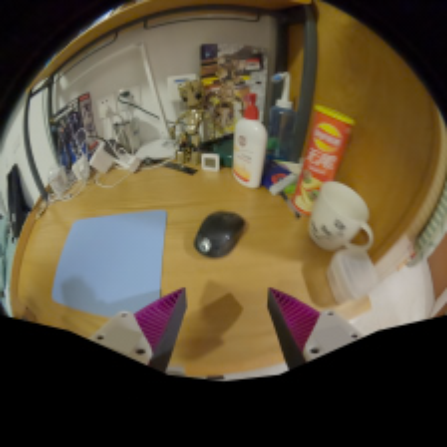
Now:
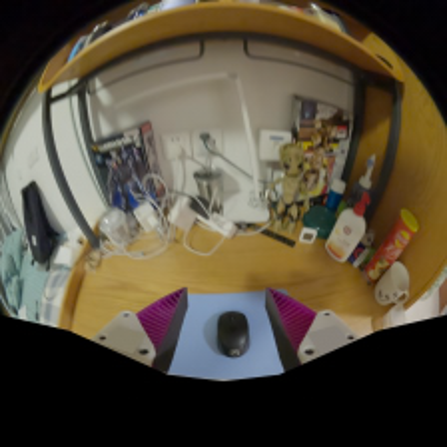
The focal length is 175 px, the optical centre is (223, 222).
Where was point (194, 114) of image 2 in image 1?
[118, 79]
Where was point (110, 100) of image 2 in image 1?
[66, 84]
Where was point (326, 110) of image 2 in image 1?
[229, 47]
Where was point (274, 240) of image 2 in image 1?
[174, 170]
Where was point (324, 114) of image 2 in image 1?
[227, 51]
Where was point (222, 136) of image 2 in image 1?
[140, 92]
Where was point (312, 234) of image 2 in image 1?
[213, 159]
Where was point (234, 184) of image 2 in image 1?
[155, 132]
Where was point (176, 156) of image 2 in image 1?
[105, 114]
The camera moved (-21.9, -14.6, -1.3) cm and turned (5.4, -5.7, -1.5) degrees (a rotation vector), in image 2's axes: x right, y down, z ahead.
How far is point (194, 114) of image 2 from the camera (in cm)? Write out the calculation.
Same point in image 1: (118, 79)
Lens distortion: too large to triangulate
Estimated depth ≈ 42.1 cm
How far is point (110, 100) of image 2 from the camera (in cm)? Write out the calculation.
Same point in image 1: (66, 84)
Lens distortion: too large to triangulate
Estimated depth ≈ 34.7 cm
